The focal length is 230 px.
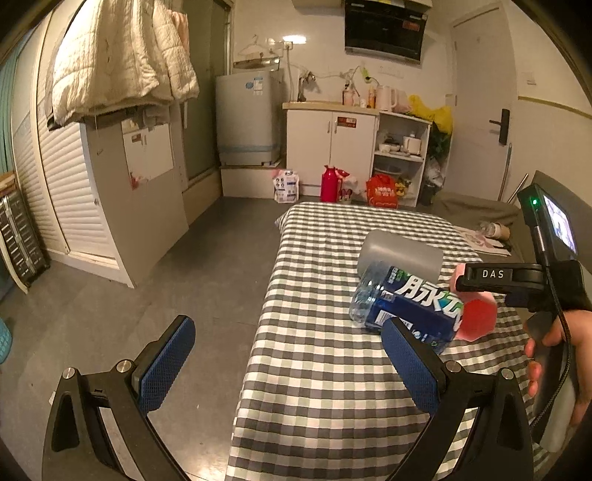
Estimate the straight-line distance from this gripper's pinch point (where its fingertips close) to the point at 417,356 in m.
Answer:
0.08

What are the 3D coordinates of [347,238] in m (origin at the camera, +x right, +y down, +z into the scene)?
(0.102, -0.025, 0.383)

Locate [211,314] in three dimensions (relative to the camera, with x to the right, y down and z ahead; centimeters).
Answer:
(-31.2, 25.1, 87.3)

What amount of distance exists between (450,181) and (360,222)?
1919mm

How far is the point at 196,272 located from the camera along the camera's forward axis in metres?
1.08

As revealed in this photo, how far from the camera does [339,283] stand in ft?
0.95

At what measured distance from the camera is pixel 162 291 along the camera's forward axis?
0.96 metres

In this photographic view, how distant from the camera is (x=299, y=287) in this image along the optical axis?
28.5cm

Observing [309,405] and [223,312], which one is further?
[223,312]

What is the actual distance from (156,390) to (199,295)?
0.96 metres

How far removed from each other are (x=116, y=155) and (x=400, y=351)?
3.642 ft

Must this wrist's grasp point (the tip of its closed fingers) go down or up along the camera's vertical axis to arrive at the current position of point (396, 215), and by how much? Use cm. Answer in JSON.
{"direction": "up", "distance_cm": 11.8}

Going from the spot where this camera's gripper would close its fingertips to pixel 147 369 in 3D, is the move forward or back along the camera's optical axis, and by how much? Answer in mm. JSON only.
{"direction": "back", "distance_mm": 68}

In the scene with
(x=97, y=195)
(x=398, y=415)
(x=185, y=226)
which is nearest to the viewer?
(x=398, y=415)

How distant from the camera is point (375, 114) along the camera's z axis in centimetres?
142.1

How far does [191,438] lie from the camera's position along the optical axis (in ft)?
1.51

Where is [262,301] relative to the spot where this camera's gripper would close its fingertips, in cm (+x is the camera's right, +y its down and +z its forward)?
(-10.8, 17.0, 81.7)

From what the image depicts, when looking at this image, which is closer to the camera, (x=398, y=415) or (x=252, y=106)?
(x=398, y=415)

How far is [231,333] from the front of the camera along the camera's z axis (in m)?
0.80

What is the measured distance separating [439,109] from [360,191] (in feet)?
3.65

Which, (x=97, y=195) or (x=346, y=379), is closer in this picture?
(x=346, y=379)

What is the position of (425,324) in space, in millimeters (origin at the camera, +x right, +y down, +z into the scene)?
(124, 64, 171)

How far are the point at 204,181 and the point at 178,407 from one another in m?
1.52

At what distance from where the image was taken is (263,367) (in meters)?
0.20

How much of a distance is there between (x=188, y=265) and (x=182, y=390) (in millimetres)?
686

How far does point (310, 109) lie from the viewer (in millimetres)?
1499

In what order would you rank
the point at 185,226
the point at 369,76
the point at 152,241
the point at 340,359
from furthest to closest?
the point at 369,76 > the point at 185,226 > the point at 152,241 > the point at 340,359
